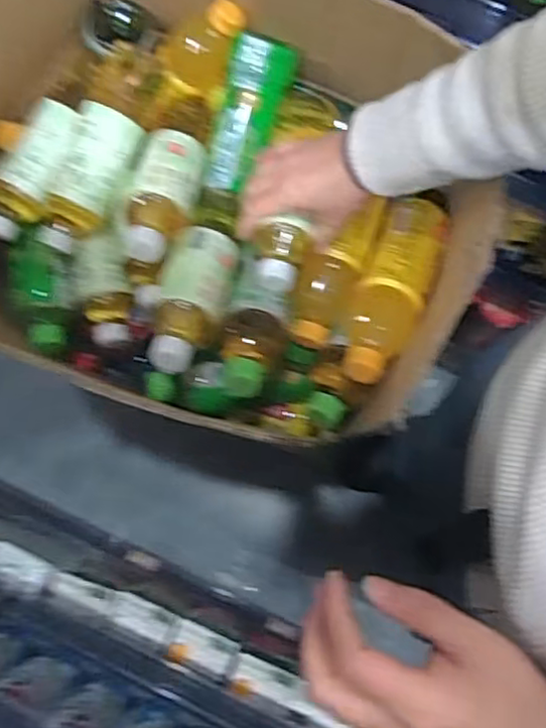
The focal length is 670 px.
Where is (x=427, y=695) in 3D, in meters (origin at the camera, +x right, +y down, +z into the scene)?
(0.071, 0.151, 0.306)

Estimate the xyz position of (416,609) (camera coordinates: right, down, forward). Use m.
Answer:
(0.072, 0.122, 0.334)

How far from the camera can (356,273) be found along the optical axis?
0.641 meters

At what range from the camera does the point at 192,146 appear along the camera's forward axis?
674 mm

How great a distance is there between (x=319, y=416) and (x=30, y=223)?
36.3 centimetres

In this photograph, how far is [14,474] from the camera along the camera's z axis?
51.03 inches

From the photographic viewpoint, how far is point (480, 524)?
16.67 inches

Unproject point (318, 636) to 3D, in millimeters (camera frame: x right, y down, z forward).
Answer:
(23, 135, 334)

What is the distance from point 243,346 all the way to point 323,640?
31.1cm

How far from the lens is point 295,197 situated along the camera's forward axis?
57.3cm

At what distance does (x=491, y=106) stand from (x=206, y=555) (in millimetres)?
1033

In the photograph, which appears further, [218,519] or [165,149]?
[218,519]

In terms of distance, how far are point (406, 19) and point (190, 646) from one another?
839mm

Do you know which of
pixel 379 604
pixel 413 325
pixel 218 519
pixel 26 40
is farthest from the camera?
pixel 218 519

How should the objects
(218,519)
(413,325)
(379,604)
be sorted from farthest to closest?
(218,519) > (413,325) > (379,604)

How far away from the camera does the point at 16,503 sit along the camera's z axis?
122.0 cm

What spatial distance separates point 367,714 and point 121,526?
1.003 metres

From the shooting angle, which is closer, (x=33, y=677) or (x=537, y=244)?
(x=33, y=677)

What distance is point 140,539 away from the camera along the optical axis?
1.252m

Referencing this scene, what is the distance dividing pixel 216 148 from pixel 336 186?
17.9 centimetres

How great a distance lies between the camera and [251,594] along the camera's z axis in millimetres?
1280

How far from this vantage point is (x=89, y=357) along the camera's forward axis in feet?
2.569

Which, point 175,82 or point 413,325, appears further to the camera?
point 175,82
